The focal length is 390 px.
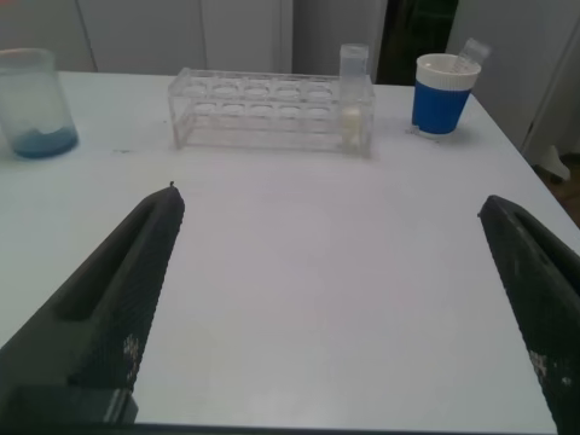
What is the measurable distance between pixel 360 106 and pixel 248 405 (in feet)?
1.116

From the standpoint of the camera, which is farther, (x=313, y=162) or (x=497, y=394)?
(x=313, y=162)

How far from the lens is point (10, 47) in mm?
1294

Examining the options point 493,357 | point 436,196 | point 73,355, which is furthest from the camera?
point 436,196

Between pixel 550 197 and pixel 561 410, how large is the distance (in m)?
0.414

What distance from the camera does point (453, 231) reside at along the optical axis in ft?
1.220

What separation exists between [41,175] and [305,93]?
31.4 centimetres

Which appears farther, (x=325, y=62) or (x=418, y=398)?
(x=325, y=62)

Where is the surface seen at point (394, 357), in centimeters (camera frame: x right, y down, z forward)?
(7.3, 9.7, 27.0)

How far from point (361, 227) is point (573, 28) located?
141.6 cm

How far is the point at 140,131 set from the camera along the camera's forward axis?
1.712 feet

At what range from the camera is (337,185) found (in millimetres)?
427

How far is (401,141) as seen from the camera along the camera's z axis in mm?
508

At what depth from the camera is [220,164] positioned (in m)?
0.457

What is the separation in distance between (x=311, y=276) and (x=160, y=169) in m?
0.230

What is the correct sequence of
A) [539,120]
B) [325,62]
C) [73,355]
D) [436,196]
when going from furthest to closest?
[539,120], [325,62], [436,196], [73,355]

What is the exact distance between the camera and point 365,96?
0.457 metres

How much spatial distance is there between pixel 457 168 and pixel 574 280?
40.5 cm

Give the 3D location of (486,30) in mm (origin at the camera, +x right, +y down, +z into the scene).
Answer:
(699, -665, 1375)

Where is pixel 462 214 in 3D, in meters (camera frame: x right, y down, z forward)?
(0.174, -0.003, 0.392)

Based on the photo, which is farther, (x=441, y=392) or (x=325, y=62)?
(x=325, y=62)

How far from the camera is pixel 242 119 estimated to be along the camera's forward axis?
0.467m

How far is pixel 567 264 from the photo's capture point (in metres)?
0.088
